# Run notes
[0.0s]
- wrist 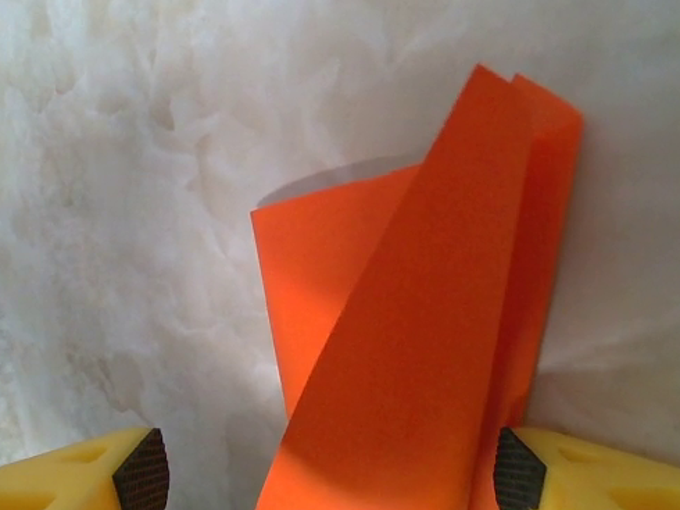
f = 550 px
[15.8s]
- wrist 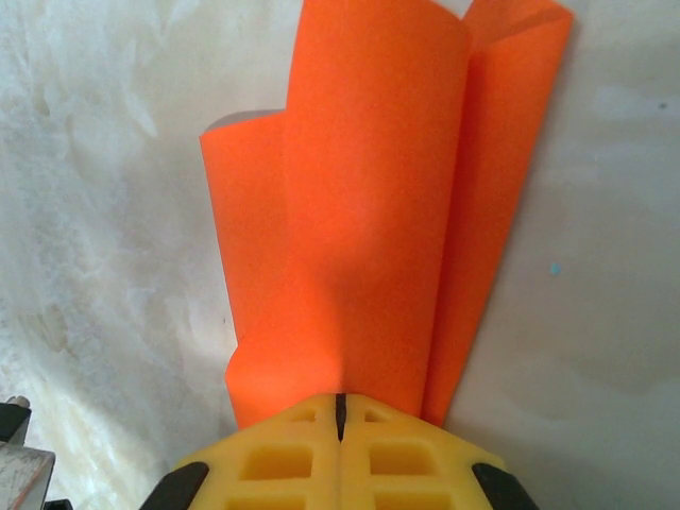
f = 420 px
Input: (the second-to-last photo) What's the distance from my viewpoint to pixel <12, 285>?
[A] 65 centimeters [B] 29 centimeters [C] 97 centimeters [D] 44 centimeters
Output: B
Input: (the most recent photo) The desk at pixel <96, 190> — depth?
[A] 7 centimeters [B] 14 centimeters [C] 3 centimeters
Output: B
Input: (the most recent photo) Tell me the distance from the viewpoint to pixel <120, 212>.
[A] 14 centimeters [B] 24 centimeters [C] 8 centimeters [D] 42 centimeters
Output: A
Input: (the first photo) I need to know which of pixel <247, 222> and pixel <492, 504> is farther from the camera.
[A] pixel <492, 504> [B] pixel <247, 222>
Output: B
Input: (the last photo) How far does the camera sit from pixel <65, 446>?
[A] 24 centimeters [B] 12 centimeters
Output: A
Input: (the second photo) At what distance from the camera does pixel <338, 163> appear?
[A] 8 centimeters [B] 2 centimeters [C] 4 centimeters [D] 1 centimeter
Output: A
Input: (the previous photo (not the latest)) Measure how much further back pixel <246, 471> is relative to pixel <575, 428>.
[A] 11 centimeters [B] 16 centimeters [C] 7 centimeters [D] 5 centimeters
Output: C
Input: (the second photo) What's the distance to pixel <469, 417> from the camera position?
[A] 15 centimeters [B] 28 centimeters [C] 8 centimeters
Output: C
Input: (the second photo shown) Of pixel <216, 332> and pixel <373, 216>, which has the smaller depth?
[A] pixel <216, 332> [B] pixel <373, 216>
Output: B
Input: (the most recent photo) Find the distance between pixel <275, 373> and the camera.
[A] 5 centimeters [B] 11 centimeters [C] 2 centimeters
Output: B
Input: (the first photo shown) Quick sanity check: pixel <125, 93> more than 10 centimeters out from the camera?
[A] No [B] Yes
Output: B
